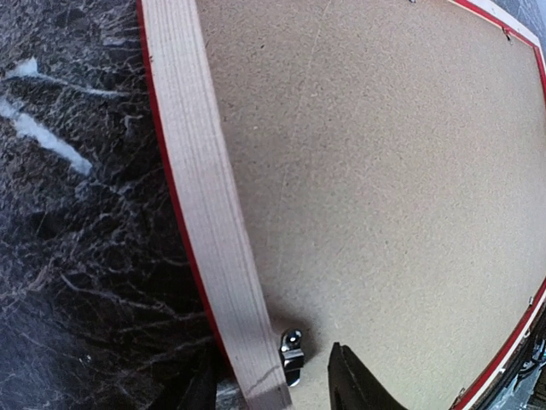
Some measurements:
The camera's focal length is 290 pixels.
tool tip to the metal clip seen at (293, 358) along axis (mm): 7
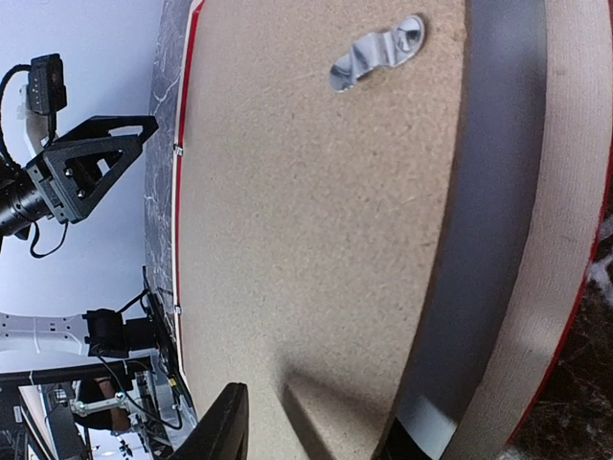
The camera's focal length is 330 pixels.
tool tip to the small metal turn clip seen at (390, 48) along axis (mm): 15
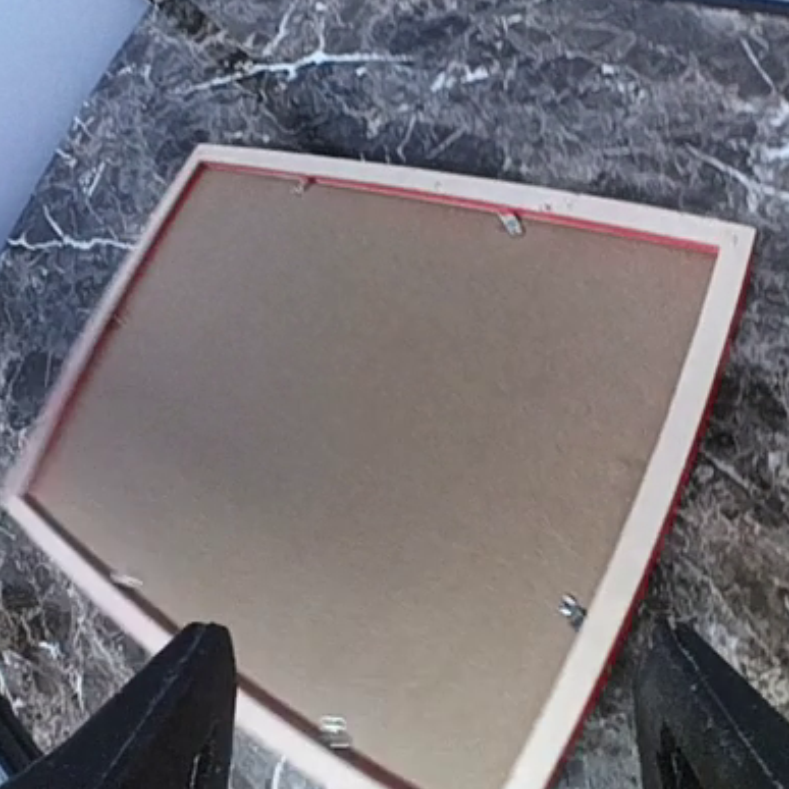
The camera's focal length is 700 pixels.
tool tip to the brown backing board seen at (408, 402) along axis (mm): 271
